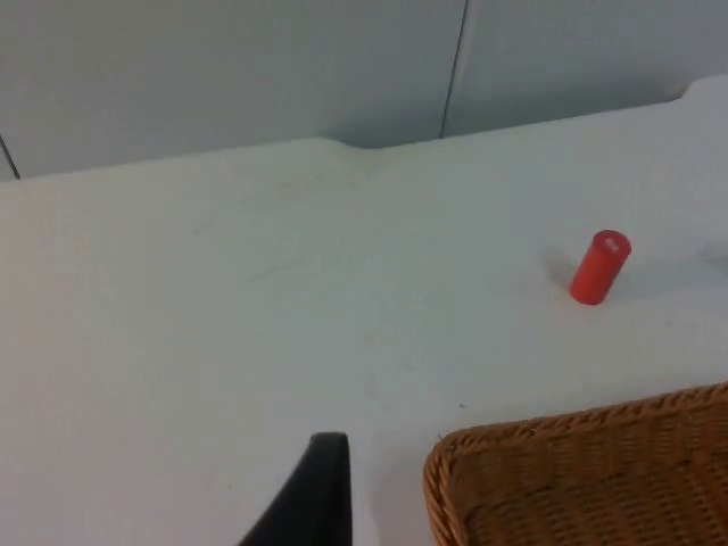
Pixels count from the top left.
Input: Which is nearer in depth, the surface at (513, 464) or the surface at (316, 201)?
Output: surface at (513, 464)
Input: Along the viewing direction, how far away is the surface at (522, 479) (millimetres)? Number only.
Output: 464
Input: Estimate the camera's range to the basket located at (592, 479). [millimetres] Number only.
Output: 474
